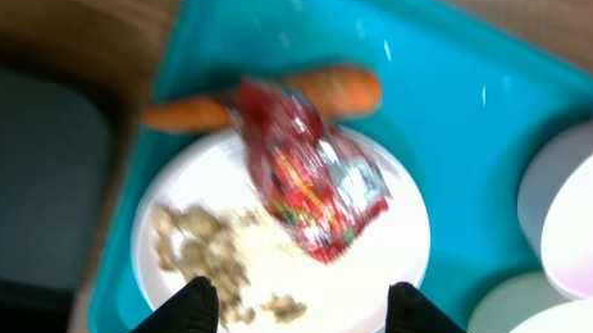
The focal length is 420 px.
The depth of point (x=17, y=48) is 21.9 centimeters.
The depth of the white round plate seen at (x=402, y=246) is 27.9 centimeters.
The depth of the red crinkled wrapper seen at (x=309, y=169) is 19.3 centimeters.
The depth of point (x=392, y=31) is 23.1 centimeters.
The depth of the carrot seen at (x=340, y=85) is 21.4 centimeters.
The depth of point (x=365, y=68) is 22.0 centimeters.
